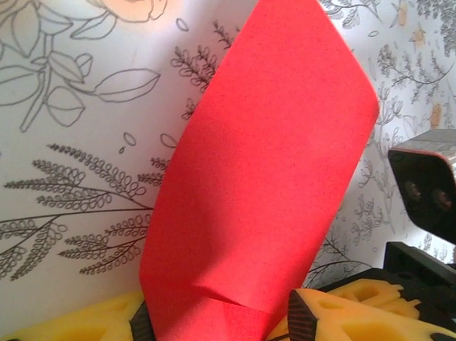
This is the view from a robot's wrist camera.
how far left right up down to get on the red paper located at (262, 166)
I need it in m.
right 0.014 m, then up 0.031 m
How much more must the gripper move forward for its fingers to be level with the red paper located at (262, 166) in m?
0.033 m
